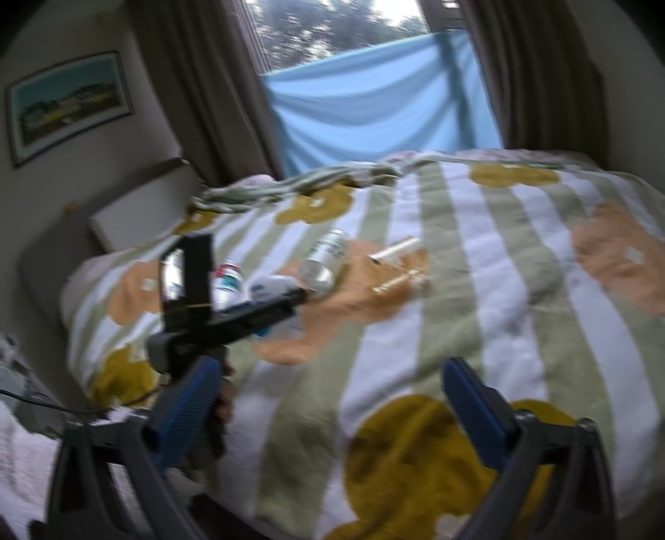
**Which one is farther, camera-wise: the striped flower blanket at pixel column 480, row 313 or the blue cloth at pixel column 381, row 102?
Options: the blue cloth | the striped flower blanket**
the blue cloth

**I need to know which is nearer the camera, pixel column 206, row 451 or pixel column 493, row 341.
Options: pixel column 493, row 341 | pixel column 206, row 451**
pixel column 206, row 451

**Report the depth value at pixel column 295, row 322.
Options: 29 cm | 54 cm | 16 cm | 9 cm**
29 cm

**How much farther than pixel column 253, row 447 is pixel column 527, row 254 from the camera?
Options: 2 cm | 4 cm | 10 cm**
10 cm

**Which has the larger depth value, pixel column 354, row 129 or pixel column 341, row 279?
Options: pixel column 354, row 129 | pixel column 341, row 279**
pixel column 354, row 129

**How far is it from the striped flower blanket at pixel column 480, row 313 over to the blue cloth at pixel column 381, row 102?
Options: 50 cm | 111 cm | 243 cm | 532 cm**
111 cm

